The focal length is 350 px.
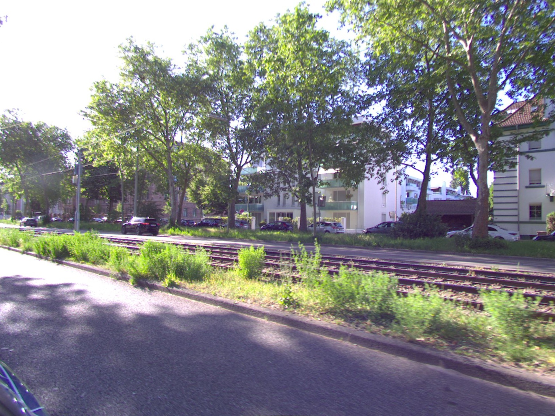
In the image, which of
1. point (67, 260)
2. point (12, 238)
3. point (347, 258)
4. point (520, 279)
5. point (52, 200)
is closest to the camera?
point (520, 279)

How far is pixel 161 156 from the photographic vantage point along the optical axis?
35561mm

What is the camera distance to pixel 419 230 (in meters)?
22.3

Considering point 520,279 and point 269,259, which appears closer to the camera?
point 520,279

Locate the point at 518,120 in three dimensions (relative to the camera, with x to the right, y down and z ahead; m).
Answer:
(23.49, -8.27, 33.30)

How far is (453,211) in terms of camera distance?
36759 mm

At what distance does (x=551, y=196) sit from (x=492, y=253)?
2113 cm

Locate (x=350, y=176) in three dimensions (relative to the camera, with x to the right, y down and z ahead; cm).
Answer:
(686, -288, 3230)

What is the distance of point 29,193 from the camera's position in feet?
246

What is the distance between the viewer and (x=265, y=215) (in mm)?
55400

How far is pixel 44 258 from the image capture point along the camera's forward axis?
11508mm

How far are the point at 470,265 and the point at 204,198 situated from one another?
52.8 meters

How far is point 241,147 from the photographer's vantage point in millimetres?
35281

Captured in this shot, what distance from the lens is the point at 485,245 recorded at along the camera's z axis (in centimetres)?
1671

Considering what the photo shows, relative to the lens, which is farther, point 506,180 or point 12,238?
point 506,180

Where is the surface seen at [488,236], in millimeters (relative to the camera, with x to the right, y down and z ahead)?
(10465, 1394, 16983)

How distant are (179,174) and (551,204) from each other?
39828 millimetres

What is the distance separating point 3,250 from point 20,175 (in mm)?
64091

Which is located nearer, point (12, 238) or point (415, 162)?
point (12, 238)

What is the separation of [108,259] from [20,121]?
7379 centimetres

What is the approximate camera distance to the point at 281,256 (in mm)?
14627

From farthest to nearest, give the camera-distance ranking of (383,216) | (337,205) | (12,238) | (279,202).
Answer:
(279,202) → (383,216) → (337,205) → (12,238)

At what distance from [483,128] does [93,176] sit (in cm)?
5246
